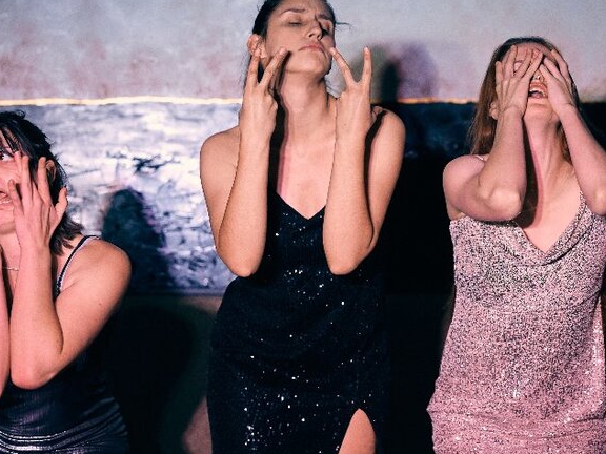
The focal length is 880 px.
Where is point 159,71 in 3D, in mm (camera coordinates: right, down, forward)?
(-477, -516, 2917)

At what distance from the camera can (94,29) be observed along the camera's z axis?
293 centimetres

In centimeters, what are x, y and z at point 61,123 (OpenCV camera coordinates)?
(-80, -34, 292)

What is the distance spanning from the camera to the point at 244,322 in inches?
79.2

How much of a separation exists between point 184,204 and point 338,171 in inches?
45.1

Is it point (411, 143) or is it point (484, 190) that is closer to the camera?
point (484, 190)

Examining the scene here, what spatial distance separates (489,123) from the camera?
80.9 inches

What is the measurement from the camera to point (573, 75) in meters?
2.92

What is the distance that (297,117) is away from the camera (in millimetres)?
2117

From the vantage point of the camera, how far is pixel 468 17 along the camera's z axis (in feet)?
9.62

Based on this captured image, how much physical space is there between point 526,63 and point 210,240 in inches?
54.7

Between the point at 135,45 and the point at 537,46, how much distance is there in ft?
4.81

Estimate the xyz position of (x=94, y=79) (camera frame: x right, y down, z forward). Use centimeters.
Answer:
(-69, -49, 291)

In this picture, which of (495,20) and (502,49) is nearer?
(502,49)

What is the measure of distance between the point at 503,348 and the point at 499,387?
79 mm

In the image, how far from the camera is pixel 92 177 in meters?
2.91

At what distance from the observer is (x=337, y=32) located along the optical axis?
116 inches

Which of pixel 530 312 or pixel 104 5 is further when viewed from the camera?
pixel 104 5

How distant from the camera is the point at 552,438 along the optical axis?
1765 mm

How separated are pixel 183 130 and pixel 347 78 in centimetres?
109

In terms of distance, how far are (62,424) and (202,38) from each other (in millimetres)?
1437
